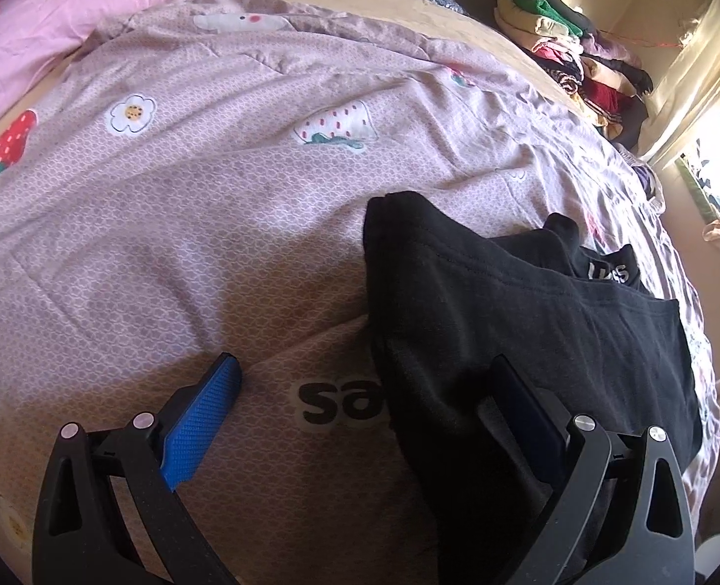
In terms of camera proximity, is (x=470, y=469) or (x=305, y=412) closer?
(x=470, y=469)

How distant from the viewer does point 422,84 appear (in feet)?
0.82

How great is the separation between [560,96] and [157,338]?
42.13 inches

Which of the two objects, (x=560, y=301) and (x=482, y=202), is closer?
(x=560, y=301)

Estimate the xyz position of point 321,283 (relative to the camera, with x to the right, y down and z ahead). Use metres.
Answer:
(-0.016, -0.004, 0.131)

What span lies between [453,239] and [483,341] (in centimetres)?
4.2

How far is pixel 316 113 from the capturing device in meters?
0.18

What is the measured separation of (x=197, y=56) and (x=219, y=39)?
0.124ft

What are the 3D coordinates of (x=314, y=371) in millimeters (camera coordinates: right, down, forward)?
(-17, 30, 113)

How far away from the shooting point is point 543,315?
0.13 metres

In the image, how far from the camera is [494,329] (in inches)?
4.62

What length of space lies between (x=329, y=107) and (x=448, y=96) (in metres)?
0.15

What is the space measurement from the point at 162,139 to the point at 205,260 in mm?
90

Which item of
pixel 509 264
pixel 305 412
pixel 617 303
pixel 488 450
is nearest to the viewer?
pixel 488 450

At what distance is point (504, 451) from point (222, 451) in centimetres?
9.5

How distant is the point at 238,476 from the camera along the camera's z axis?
87mm

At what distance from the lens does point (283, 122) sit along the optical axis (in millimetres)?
168

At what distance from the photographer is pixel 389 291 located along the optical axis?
9.8 cm

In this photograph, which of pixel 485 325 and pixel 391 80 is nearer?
pixel 485 325

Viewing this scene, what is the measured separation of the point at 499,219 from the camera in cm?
19.2

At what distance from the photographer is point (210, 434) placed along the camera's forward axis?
3.21 inches

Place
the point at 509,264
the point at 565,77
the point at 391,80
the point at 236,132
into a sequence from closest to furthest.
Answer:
the point at 509,264 → the point at 236,132 → the point at 391,80 → the point at 565,77

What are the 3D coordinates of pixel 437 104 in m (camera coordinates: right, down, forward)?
(0.072, -0.174, 0.239)
